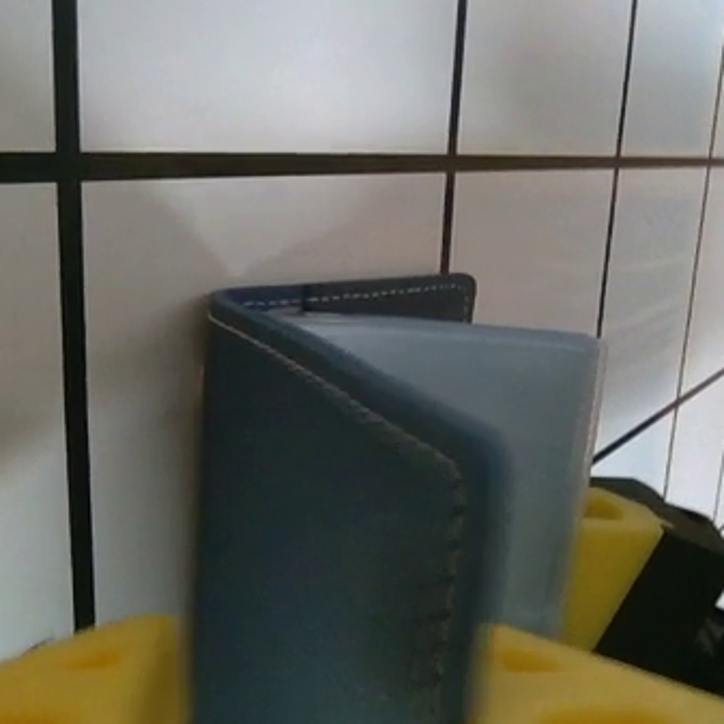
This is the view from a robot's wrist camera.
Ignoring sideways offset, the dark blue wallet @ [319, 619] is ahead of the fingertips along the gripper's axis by 6 millimeters.
